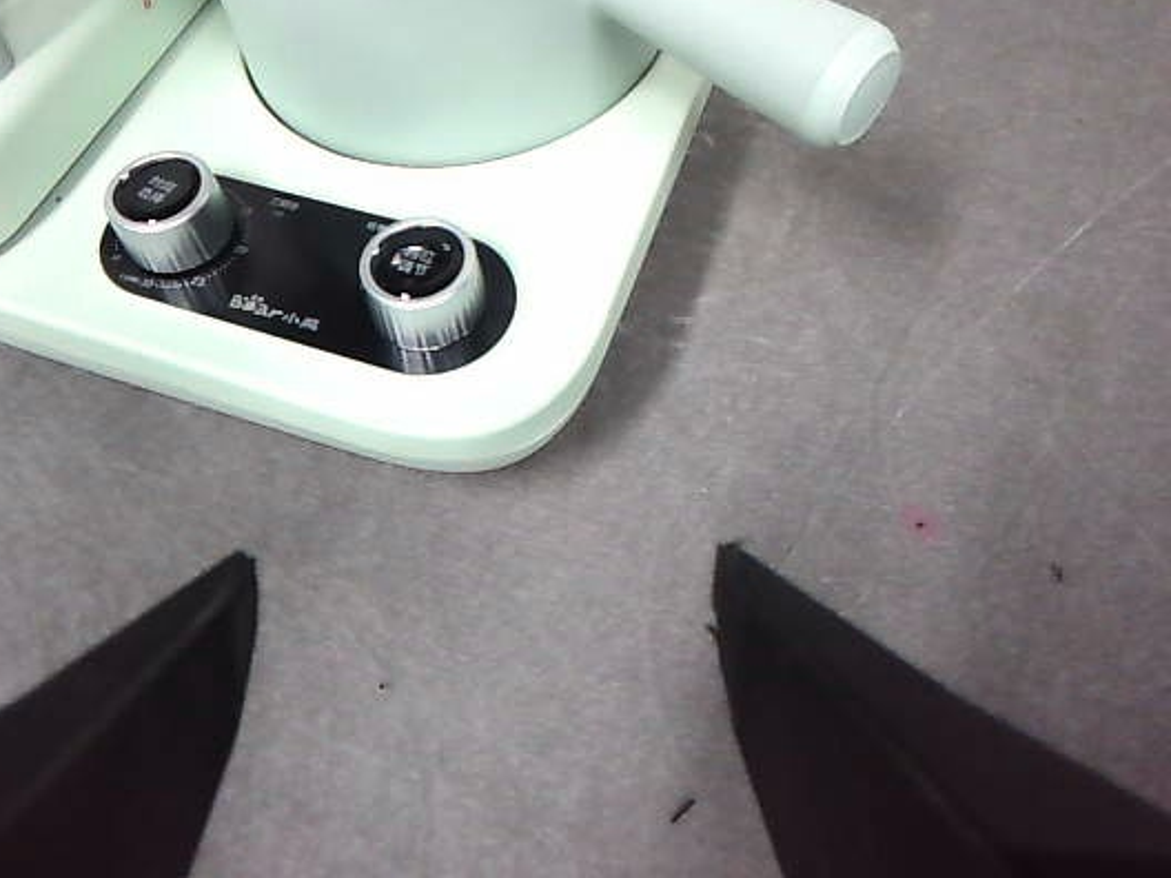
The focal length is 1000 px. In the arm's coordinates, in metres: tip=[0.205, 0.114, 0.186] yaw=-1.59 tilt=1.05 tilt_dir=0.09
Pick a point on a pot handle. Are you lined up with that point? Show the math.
Pot handle: at (783, 47)
Spot straight below the gripper: (590, 867)
Gap right in the picture ≈ 0.066 m
Gap up in the picture ≈ 0.154 m
Picture right, in the arm's axes = (cos(yaw), sin(yaw)) = (cos(-1.59), sin(-1.59)) = (-0.019, -1.000)
Picture up, in the arm's axes = (-sin(yaw), cos(yaw)) = (1.000, -0.019)
Move = gap right × picture right + gap up × picture up = 0.066 × (-0.019, -1.000) + 0.154 × (1.000, -0.019) = (0.153, -0.069) m
Goal = tip + move = (0.205, 0.114) + (0.153, -0.069) = (0.358, 0.045) m
Length of the move = √(0.153² + (-0.069)²) = 0.168 m
Lined up (within 0.02 m)? 0.168 ≥ 0.02, so no
